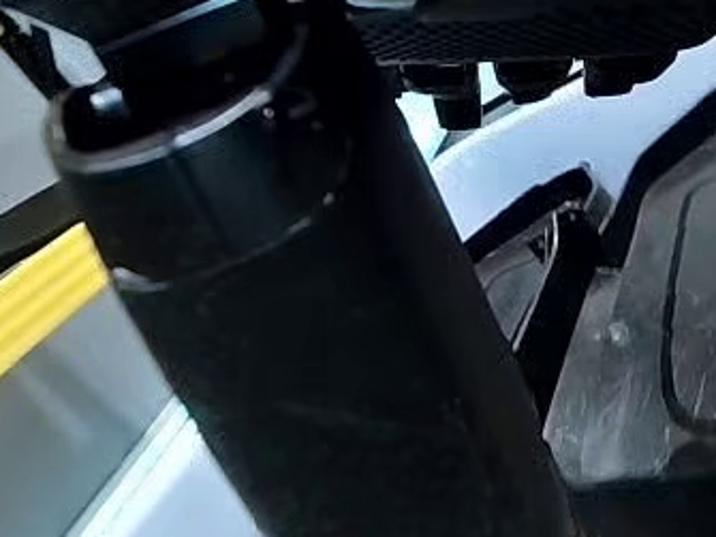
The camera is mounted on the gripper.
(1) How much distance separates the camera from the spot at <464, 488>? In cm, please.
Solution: 8.0 centimeters.
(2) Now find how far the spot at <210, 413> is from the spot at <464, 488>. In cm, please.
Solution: 3.1 centimeters.
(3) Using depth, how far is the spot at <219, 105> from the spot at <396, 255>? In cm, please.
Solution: 2.3 centimeters.
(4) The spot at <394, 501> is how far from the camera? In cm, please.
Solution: 8.0 centimeters.
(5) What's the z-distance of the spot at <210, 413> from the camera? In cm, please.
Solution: 7.7 centimeters.
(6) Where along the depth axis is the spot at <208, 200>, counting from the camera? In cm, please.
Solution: 6.3 centimeters.
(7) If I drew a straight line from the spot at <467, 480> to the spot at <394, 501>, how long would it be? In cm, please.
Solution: 0.9 centimeters.
